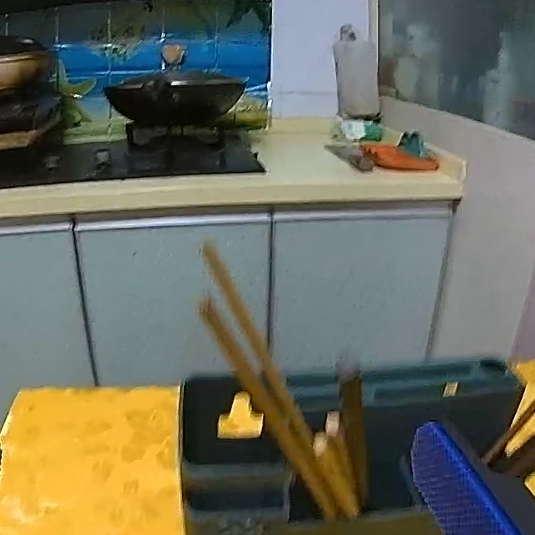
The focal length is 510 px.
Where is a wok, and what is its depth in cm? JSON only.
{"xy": [169, 99], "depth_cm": 95.5}
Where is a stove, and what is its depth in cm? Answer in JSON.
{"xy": [151, 151], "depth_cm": 113.0}
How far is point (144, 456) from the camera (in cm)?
45.0
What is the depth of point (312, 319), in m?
1.026
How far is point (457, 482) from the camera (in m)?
0.087
